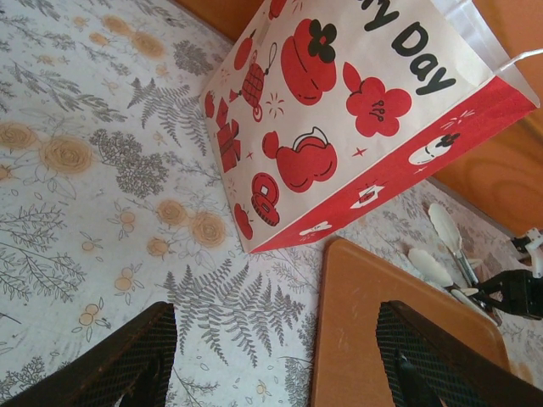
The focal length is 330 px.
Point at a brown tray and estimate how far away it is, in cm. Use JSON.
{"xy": [359, 280], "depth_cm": 43.0}
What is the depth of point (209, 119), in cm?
39.4
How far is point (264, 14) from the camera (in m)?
0.295
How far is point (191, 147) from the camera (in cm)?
37.9
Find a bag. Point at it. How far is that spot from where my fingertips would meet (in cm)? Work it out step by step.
Where the fingertips would meet: pixel (277, 316), depth ≈ 9.6 cm
Bag: pixel (340, 101), depth ≈ 22.8 cm
Ahead = object depth - fingertip depth = 22.8 - 9.6 = 13.2 cm
Right of the fingertips ≈ 4.6 cm
Down from the fingertips ≈ -10.3 cm
Distance = √(ahead² + right² + down²) = √(13.2² + 4.6² + (-10.3)²) = 17.4 cm
